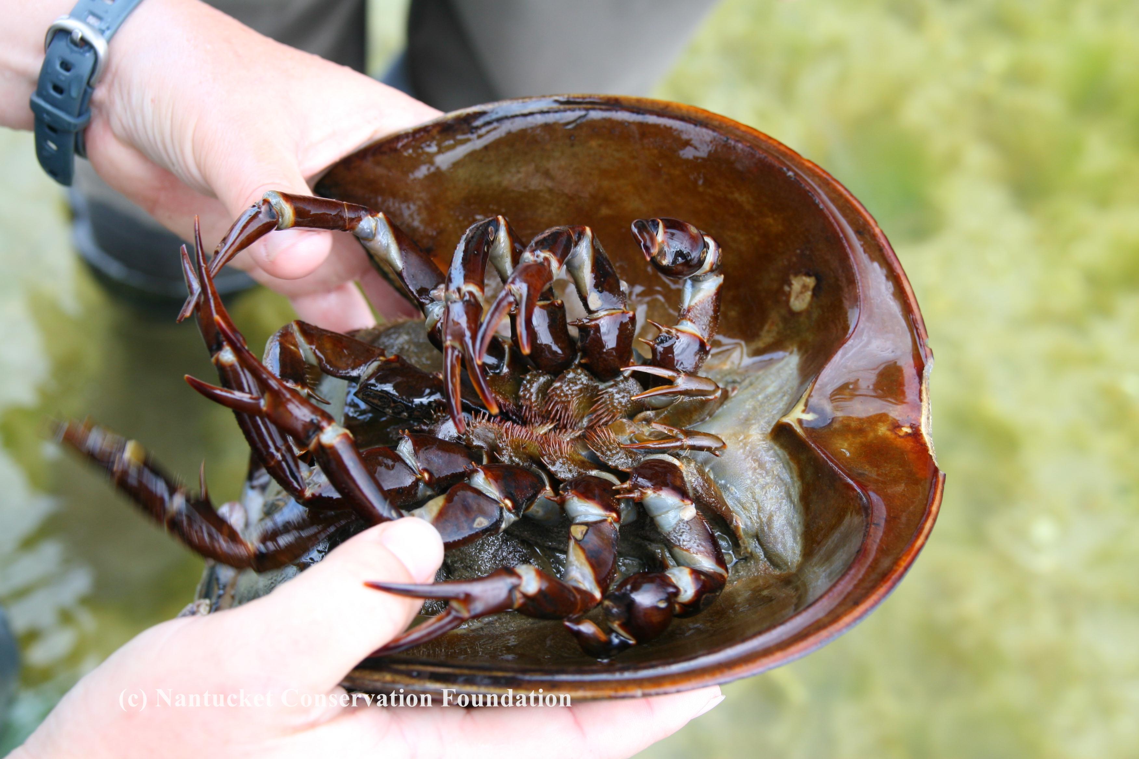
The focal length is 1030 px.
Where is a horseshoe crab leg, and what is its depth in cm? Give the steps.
Position in the image: (199, 507)
Edge pixels: (58, 436), (307, 552)
Span in the image = √((307 - 58)² + (552 - 436)²) = 275 px
True span ≈ 7.5 cm
Distance = focal length × true span / span in the image = 1030 × 7.5 / 275 = 28.1 cm
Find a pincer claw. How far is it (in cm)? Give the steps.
Position in the image: (680, 441)
Edge pixels: (622, 443), (727, 444)
Span in the image = √((727 - 622)² + (444 - 443)²) = 105 px
True span ≈ 3.1 cm
Distance = focal length × true span / span in the image = 1030 × 3.1 / 105 = 30.4 cm
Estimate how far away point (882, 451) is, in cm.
30.1
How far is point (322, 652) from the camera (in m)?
0.26
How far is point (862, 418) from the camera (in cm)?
30.6
